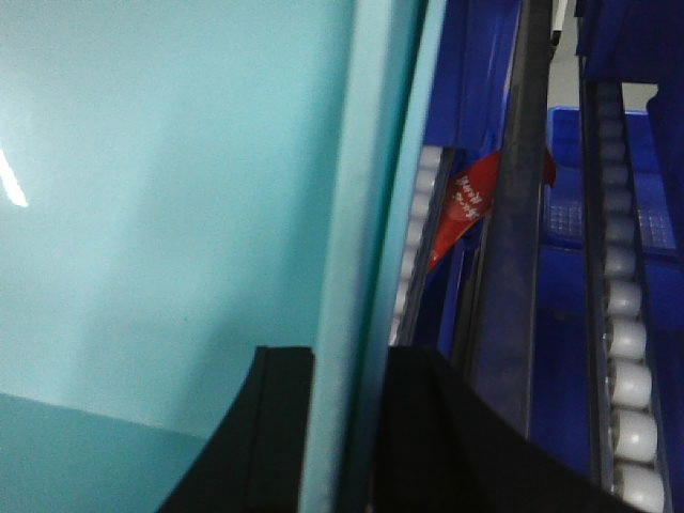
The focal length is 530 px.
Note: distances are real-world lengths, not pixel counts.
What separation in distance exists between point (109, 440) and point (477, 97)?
16.99 inches

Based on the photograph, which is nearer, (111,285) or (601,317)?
(111,285)

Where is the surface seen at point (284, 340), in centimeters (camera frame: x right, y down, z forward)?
(-2.0, 3.6, 18.6)

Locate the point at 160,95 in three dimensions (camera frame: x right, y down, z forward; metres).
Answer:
(-0.062, -0.050, 0.184)

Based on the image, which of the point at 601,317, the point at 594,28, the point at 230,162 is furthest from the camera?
the point at 594,28

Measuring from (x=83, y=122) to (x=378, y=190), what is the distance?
14.0 cm

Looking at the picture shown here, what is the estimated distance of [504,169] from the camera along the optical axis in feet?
1.46

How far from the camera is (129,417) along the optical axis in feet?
0.65

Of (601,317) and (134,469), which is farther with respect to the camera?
(601,317)

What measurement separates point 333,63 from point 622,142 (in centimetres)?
46.4

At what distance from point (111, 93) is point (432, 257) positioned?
0.36 meters

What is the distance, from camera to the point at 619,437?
336mm

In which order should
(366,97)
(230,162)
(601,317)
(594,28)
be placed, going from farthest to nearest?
(594,28)
(601,317)
(230,162)
(366,97)

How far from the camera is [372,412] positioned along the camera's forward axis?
0.284 ft

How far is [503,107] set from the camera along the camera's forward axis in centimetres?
51.2

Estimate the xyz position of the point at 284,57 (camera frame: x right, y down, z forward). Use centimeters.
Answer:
(-1.9, -6.4, 18.5)

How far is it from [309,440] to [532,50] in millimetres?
531

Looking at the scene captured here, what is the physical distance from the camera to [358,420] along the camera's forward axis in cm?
8.6

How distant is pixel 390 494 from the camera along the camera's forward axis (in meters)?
0.07

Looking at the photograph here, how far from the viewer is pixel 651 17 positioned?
1.598 feet

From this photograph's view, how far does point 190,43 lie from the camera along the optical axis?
191 millimetres

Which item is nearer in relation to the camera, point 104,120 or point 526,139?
point 104,120

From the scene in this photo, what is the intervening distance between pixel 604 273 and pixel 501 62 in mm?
202
